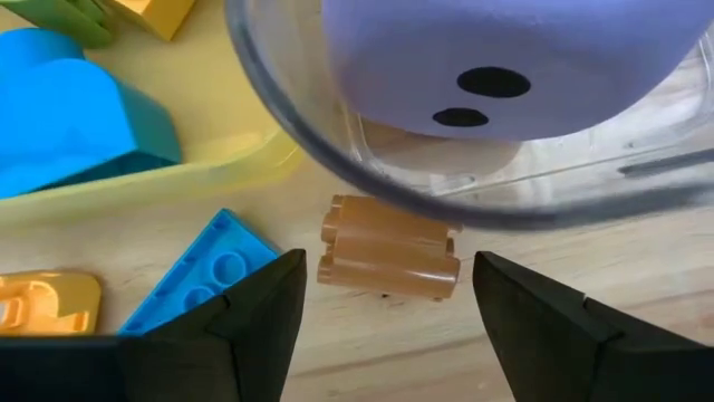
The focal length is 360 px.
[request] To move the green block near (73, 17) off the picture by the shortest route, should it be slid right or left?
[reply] Left
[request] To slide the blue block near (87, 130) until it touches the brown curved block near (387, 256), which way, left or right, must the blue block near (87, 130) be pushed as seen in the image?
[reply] Right
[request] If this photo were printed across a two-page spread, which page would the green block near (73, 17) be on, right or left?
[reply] Left
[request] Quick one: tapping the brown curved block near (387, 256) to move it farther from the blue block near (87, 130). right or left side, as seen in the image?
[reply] Left
